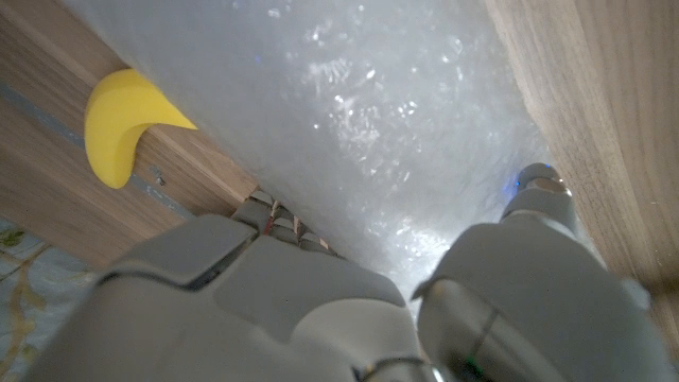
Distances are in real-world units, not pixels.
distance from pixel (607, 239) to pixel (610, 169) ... 0.075 metres
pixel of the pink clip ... not in this picture
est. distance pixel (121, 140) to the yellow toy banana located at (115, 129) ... 0.012 metres
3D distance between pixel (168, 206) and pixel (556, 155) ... 0.382 metres
